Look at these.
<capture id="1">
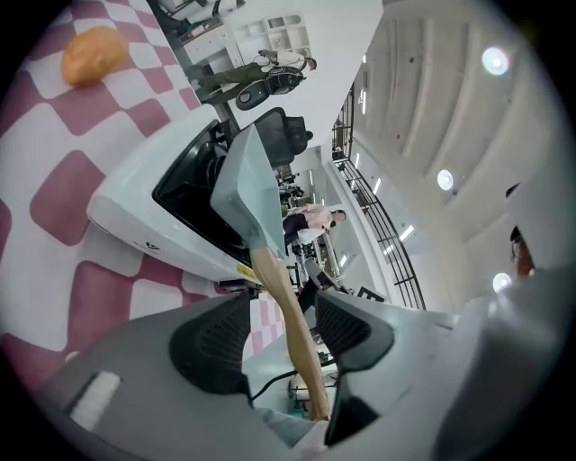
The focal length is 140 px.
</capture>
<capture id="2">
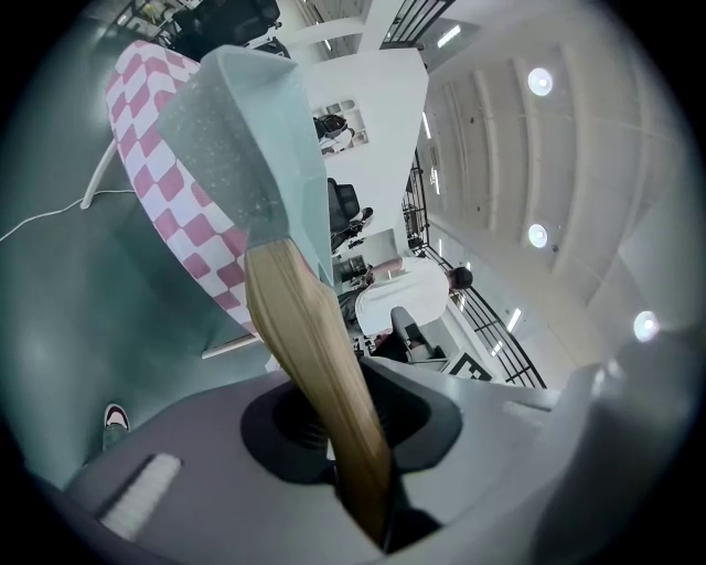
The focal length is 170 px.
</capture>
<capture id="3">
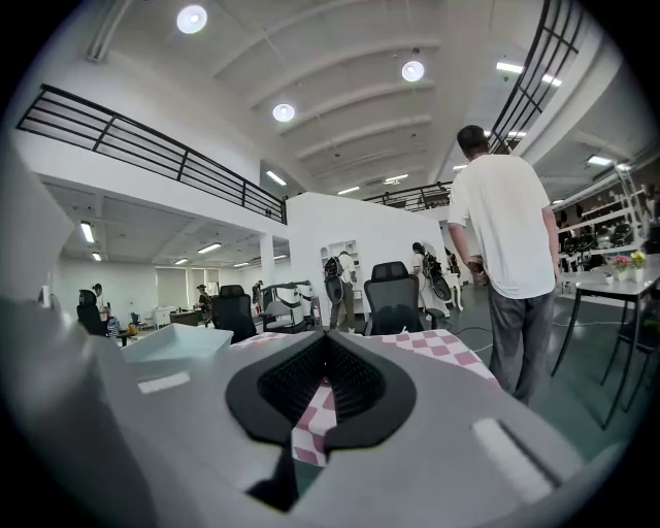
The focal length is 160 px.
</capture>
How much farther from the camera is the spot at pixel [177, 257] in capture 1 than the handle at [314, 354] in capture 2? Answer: 5.2 cm
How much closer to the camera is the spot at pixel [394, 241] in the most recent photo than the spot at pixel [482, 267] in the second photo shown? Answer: 194.7 cm
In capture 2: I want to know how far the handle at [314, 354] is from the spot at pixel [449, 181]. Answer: about 892.4 cm
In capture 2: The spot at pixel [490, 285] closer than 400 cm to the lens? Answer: no
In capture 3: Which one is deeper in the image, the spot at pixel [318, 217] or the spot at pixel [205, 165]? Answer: the spot at pixel [318, 217]
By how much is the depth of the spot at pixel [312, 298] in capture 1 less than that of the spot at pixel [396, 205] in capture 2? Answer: 351.2 cm
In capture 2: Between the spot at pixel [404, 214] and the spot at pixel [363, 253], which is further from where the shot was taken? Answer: the spot at pixel [363, 253]
